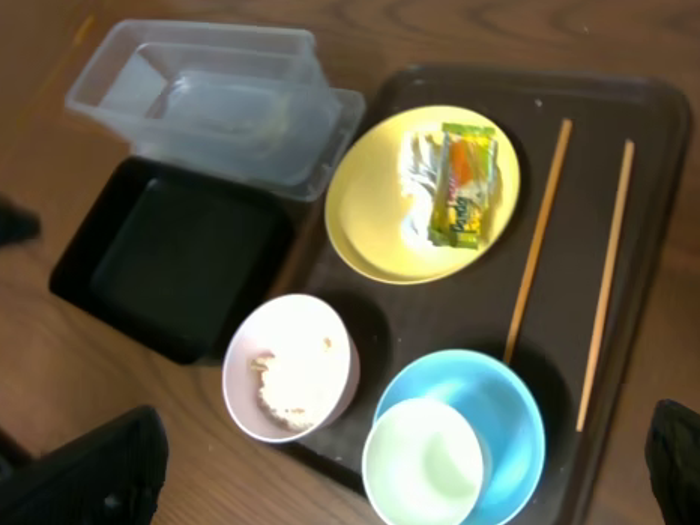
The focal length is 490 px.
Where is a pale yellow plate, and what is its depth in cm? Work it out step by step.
Pixel: (365, 206)
Edges: (332, 240), (513, 149)
Size in the image = √((513 - 332)² + (240 - 149)²) = 203 px
Actual size ≈ 18.5 cm
Depth = focal length × actual size / size in the image = 490 × 18.5 / 203 = 44.7 cm
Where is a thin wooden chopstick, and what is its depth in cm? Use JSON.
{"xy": [630, 146], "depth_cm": 40.7}
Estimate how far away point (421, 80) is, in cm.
51.6
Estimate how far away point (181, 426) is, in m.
0.464
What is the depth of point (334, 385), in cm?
41.7
